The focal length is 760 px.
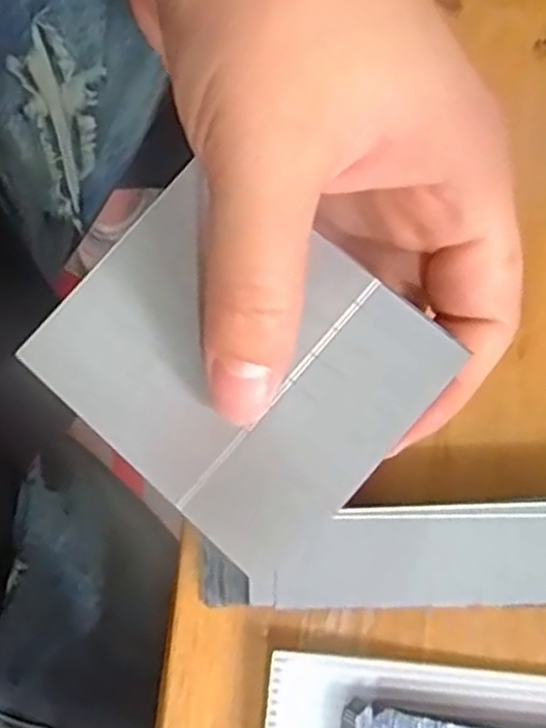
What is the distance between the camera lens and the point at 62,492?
1.669 feet

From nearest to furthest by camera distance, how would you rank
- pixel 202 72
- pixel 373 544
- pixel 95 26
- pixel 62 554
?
1. pixel 202 72
2. pixel 373 544
3. pixel 62 554
4. pixel 95 26

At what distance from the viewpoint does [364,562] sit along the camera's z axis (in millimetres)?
224

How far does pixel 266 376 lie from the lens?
15.7cm

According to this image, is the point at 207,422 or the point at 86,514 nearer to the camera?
the point at 207,422

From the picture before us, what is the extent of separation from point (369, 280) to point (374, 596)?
10.2 centimetres

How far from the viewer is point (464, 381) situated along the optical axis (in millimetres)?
168

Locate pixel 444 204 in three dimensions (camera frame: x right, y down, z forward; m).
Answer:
(0.035, -0.033, 0.159)

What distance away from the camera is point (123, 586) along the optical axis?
51.4cm

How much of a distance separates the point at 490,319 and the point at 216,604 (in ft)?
0.416

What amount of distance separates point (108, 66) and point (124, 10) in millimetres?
44

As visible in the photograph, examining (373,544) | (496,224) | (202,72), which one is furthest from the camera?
(373,544)

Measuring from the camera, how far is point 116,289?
172 millimetres

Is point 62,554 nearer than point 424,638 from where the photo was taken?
No

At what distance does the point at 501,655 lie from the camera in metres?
0.244

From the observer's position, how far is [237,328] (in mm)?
148

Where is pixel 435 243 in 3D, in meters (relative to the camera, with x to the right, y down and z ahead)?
(0.035, -0.026, 0.166)

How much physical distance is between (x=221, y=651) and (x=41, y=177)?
0.407m

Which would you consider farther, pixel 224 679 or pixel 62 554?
pixel 62 554

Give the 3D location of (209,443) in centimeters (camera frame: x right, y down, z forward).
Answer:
(-1.4, 1.7, 16.6)

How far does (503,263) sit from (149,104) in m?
0.512

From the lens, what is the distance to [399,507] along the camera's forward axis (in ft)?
0.748
